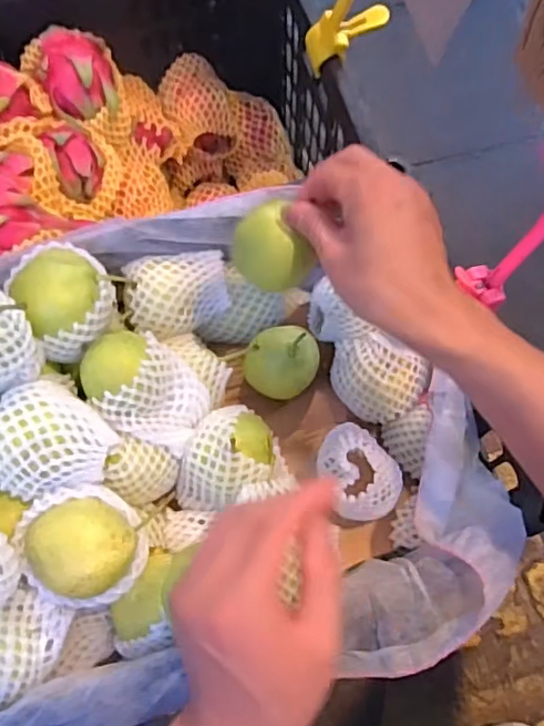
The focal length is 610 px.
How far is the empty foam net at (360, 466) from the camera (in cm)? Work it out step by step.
Edges: (337, 425), (381, 519)
Physical size ≈ 8.1 cm
Size in pixels = √((381 − 337)² + (519 − 425)²) = 104 px
Depth = focal length × physical size ÷ size in pixels = 610 × 8.1 ÷ 104 = 47.5 cm
